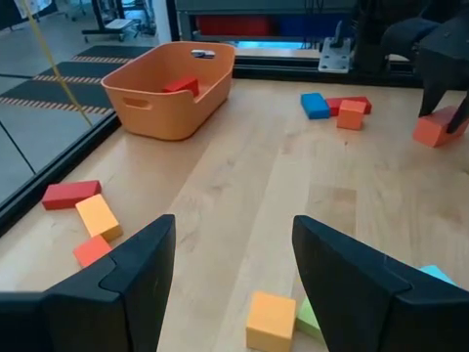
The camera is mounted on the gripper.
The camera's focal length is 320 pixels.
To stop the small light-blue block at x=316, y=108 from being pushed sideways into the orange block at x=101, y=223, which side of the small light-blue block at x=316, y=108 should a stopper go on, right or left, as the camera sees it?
left
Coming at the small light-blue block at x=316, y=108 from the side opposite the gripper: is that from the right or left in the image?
right
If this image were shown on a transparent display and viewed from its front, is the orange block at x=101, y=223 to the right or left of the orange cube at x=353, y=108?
left
